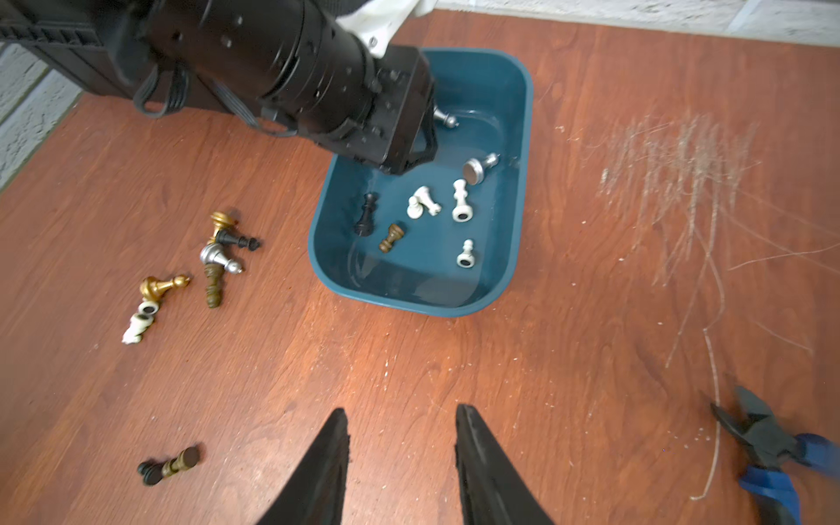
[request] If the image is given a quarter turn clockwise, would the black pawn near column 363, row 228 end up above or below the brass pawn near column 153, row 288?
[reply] below
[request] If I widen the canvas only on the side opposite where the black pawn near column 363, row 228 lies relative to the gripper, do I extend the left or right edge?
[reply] right
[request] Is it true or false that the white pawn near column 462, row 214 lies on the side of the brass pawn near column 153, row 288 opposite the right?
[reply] false
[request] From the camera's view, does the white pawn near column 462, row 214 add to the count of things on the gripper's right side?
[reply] yes
